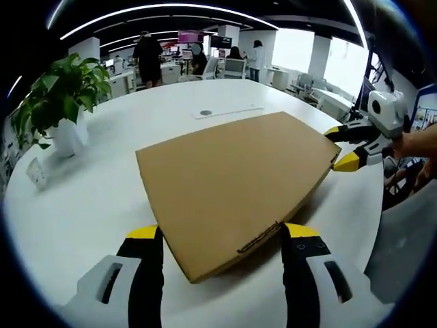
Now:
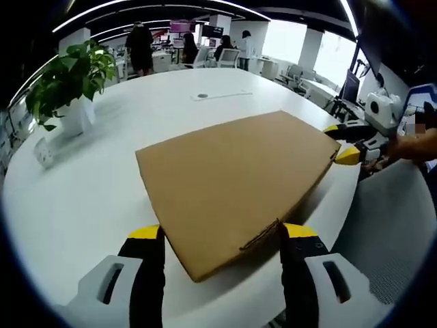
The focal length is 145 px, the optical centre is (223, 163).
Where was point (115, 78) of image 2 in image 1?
[123, 89]
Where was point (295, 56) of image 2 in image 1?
[304, 64]
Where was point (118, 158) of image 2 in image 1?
[102, 192]
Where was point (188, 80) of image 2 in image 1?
[193, 92]
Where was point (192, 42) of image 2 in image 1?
[201, 53]
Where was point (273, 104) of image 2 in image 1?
hidden
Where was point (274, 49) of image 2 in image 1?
[284, 58]
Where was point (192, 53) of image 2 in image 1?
[201, 64]
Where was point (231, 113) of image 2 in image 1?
hidden
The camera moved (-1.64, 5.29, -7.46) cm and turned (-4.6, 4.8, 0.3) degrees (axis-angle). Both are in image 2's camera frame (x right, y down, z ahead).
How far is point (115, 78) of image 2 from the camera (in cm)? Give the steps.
In image 1: (123, 89)
Lens distortion: too large to triangulate
Depth ≈ 182.9 cm
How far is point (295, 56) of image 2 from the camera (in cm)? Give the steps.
In image 1: (304, 64)
Lens distortion: too large to triangulate
Depth ≈ 352.7 cm
